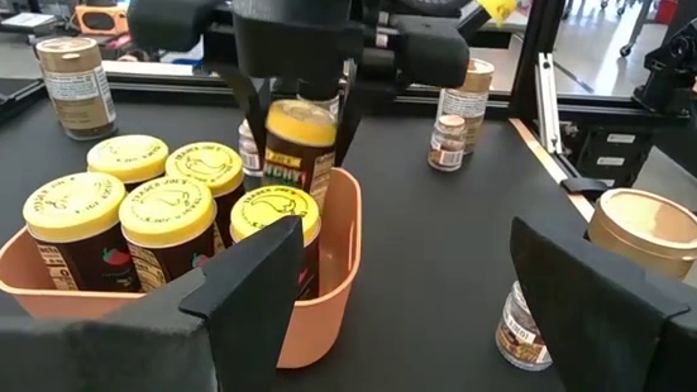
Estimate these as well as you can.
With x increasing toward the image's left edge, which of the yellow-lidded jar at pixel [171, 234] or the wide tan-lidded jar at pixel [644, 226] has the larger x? the yellow-lidded jar
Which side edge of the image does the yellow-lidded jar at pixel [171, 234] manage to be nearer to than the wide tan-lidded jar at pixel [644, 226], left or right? left
